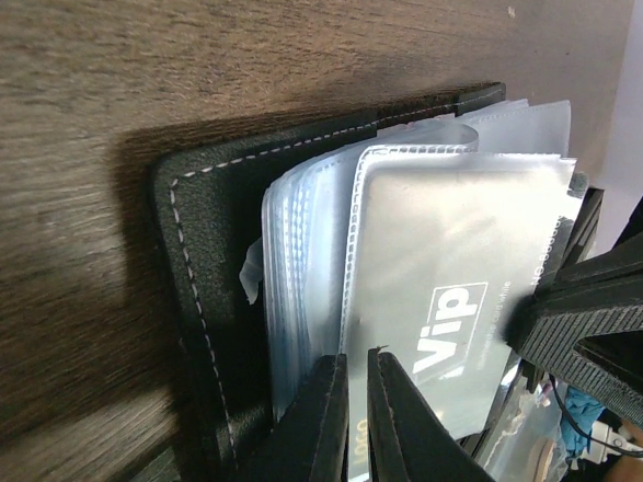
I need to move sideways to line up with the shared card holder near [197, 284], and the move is 25mm to the left.
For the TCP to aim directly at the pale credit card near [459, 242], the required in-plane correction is 23mm to the right and 26mm up.
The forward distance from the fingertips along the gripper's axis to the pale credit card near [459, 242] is 15mm.
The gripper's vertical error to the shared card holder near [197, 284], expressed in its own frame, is 35mm up.
